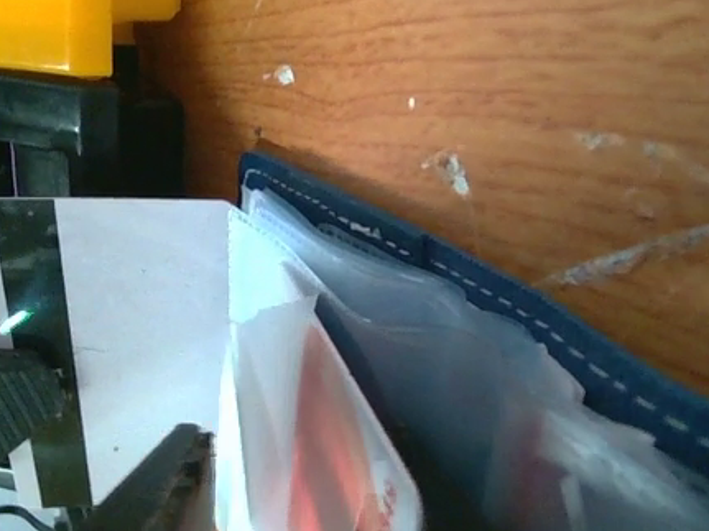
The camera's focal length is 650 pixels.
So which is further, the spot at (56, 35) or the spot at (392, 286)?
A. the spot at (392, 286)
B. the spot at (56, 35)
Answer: B
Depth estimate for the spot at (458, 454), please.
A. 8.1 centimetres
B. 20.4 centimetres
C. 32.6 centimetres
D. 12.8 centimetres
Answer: A
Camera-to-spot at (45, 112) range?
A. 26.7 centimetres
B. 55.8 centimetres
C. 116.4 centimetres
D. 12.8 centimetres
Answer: D
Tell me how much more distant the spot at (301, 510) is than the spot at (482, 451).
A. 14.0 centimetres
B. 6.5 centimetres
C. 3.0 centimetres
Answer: C
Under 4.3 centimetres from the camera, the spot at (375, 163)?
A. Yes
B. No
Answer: B
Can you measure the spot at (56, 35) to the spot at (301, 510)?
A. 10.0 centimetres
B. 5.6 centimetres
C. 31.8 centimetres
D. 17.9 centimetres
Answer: A
